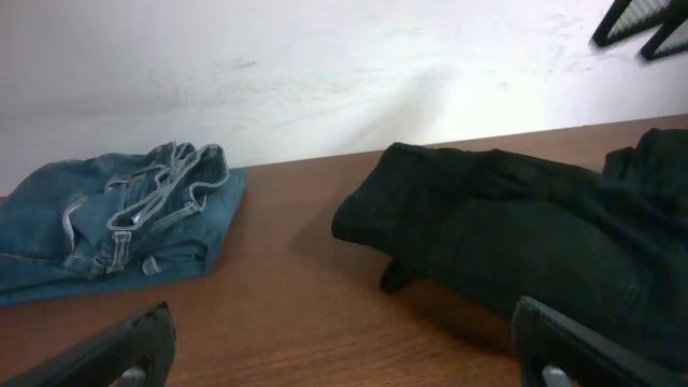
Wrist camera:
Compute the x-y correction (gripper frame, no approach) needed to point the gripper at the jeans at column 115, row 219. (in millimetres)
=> left 228, down 103
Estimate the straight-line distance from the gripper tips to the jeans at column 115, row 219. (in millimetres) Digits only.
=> 338
